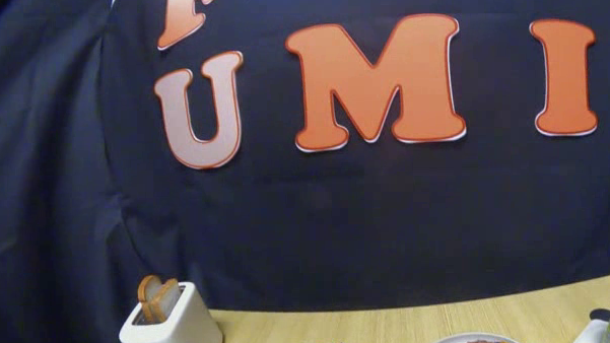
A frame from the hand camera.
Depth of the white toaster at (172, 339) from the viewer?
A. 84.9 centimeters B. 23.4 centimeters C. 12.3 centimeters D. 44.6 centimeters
D. 44.6 centimeters
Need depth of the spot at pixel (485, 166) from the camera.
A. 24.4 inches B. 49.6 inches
A. 24.4 inches
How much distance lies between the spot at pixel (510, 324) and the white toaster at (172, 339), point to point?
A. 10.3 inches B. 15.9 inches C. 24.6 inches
C. 24.6 inches
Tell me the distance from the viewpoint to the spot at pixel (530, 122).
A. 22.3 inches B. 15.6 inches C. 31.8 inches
A. 22.3 inches
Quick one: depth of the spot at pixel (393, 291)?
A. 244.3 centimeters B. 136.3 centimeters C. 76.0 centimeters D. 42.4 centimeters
C. 76.0 centimeters
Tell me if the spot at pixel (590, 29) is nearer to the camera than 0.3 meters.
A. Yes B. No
B. No
